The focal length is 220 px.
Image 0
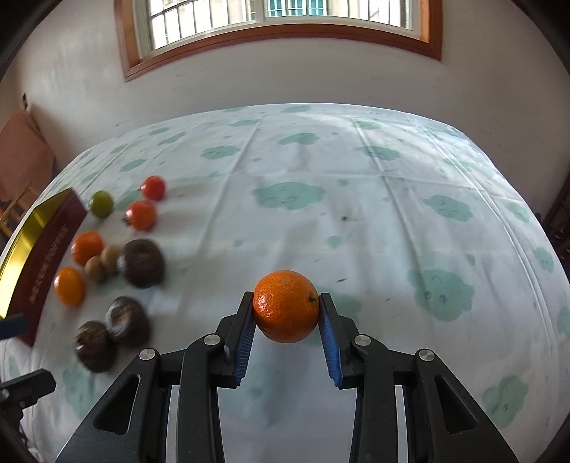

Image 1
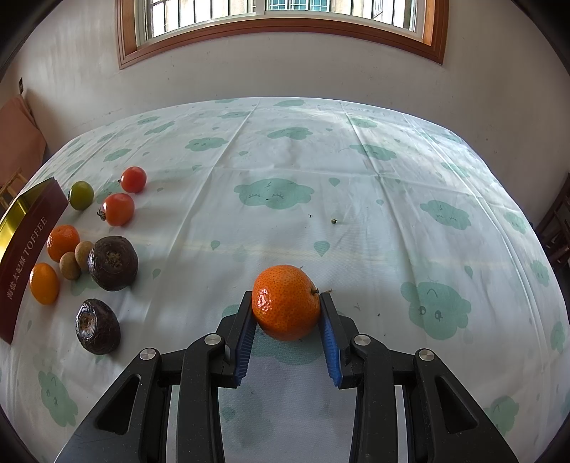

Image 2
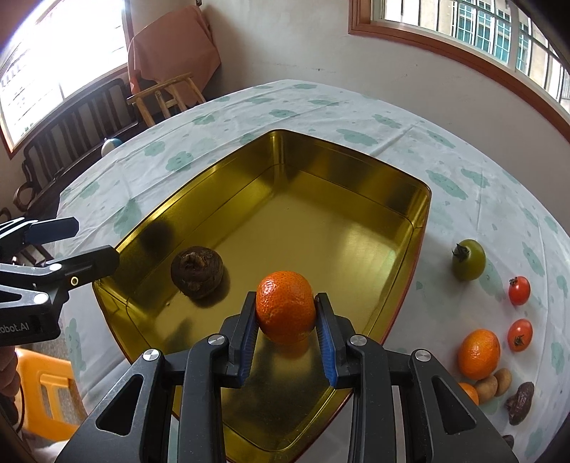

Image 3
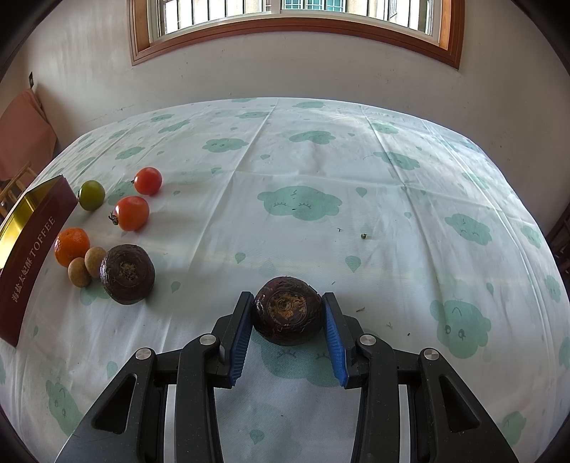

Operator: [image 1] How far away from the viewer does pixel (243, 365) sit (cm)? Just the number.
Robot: 7.5
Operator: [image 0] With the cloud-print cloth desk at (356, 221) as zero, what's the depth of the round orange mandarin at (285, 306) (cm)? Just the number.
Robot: -8.9
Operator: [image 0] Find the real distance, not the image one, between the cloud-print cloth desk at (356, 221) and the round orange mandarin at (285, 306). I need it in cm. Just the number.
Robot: 11.8
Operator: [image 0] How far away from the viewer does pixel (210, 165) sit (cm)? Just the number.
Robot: 27.2
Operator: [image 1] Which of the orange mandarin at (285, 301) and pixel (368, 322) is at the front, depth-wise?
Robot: orange mandarin at (285, 301)
